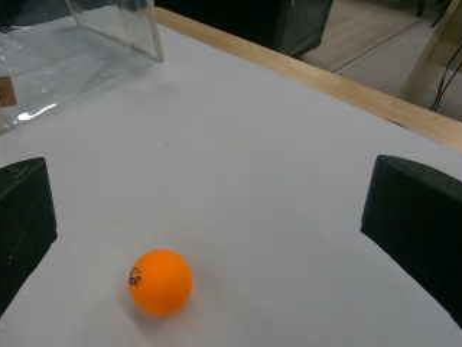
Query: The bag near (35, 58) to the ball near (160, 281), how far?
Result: 41.0 cm.
